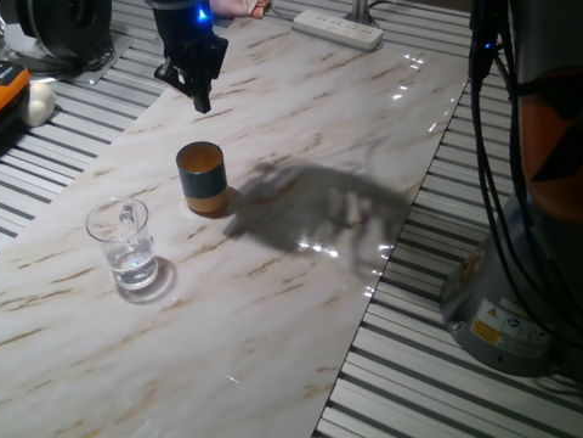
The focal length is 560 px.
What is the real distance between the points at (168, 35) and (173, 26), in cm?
1.8
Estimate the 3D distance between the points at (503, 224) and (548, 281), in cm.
8.5
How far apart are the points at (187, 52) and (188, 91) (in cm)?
5.5
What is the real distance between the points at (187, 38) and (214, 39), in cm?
7.9
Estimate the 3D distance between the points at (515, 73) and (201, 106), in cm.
45.6
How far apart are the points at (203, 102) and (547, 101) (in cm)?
48.4
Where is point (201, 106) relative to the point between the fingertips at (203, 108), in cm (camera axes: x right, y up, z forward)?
-0.1, 0.0, -1.7
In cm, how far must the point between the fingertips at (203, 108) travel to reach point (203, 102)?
2.3
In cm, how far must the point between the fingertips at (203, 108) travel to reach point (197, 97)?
3.2
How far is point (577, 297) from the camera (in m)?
0.65
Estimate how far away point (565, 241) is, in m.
0.55
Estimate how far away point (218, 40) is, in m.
0.80
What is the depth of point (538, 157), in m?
0.51
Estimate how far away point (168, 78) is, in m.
0.75
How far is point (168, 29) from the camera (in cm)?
72.2
